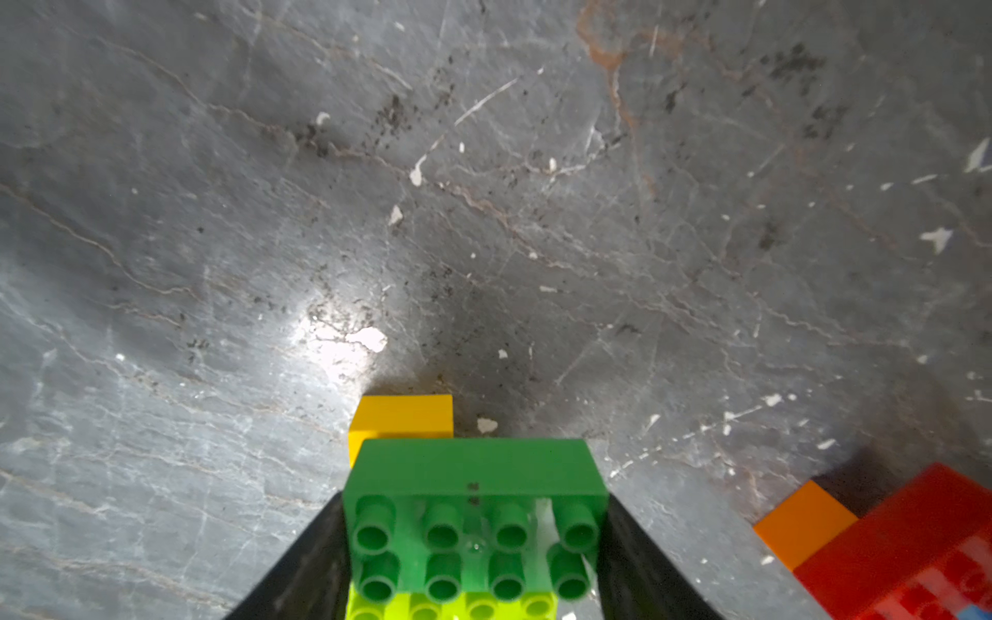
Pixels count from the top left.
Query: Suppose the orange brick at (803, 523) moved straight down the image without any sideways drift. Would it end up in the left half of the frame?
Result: no
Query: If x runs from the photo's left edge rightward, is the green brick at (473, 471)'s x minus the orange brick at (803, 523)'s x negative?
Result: yes
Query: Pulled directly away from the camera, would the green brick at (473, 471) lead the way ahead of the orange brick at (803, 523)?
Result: no
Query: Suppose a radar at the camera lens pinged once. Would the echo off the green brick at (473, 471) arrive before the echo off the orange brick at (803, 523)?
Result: yes
